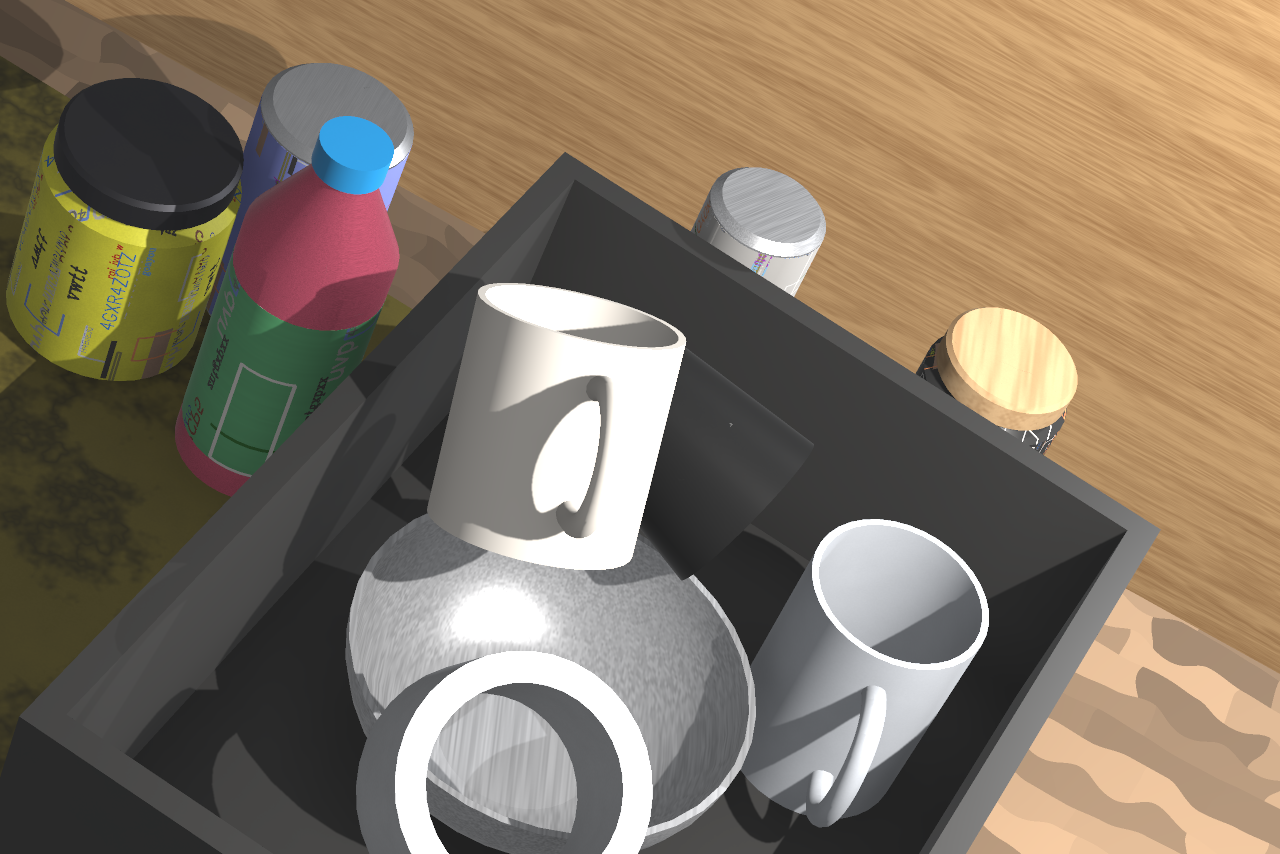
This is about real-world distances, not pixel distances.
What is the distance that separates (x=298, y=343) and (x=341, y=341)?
18mm

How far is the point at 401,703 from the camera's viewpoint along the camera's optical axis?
120.8 cm

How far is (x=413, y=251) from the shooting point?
151.5 centimetres

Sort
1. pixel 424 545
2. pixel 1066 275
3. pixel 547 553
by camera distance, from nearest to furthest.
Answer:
pixel 547 553 < pixel 424 545 < pixel 1066 275

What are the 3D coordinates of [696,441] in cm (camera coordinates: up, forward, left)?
(-0.6, 130.2, -2.2)

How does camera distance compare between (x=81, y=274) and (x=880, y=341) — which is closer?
(x=81, y=274)

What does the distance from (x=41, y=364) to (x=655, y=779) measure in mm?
317

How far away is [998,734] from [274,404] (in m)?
0.323

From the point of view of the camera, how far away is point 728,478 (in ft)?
4.267

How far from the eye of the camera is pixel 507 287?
127.9cm

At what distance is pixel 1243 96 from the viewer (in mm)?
1731

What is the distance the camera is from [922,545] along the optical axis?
1346 mm

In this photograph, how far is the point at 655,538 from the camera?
1.323 m

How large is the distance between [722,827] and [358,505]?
20.6 cm

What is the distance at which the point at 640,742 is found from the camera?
1.209 m

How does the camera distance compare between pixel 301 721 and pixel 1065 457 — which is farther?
pixel 1065 457

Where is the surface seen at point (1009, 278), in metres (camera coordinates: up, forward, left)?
(0.084, 1.863, -0.210)
